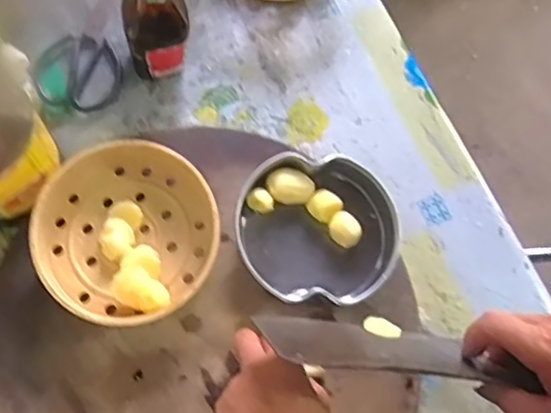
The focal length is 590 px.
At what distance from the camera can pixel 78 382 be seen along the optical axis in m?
0.497

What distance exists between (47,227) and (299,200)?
234 millimetres

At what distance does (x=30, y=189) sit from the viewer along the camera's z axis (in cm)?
52.0

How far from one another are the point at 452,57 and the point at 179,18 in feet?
3.849

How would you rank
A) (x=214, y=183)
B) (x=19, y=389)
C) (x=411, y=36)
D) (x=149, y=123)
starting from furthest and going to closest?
(x=411, y=36) → (x=149, y=123) → (x=214, y=183) → (x=19, y=389)

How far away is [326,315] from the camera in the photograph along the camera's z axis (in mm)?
544

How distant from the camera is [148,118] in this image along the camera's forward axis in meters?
0.636

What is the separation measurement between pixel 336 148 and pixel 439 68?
1.033m

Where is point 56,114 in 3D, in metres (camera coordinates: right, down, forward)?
(-0.243, -0.101, 0.619)

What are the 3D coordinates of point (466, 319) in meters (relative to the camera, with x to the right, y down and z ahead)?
(0.183, 0.108, 0.614)

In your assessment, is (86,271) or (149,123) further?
(149,123)

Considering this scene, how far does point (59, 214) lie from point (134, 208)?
0.073 m

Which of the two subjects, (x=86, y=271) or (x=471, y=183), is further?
(x=471, y=183)

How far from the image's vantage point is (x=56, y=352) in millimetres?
495

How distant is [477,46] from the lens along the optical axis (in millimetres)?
1599

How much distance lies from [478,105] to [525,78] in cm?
20.9

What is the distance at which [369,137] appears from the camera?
66.6 centimetres

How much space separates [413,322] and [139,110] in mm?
353

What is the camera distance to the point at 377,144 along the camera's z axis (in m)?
0.665

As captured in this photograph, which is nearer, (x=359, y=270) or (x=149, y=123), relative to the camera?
(x=359, y=270)

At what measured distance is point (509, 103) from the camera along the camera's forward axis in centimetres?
163.2

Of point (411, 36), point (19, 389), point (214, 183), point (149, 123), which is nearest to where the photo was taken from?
point (19, 389)

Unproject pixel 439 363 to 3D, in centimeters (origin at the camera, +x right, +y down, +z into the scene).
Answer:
(10.9, 10.6, 43.1)
